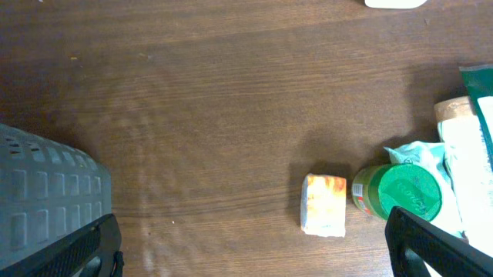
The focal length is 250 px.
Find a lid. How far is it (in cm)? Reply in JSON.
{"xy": [408, 185], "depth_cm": 26.5}
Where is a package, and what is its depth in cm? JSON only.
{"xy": [324, 187], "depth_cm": 32.1}
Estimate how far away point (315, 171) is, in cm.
35.6
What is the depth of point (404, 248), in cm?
7.8
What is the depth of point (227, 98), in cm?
38.0
